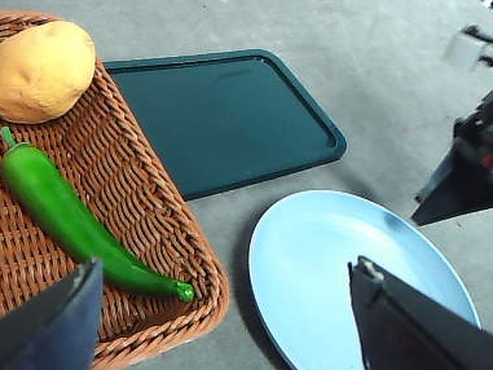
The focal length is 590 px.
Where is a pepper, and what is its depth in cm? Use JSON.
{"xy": [47, 197], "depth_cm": 38.1}
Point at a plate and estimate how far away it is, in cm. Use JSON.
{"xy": [306, 239], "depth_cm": 49.3}
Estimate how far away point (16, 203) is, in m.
0.401
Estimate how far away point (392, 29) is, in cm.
83.7
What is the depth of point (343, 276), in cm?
48.3
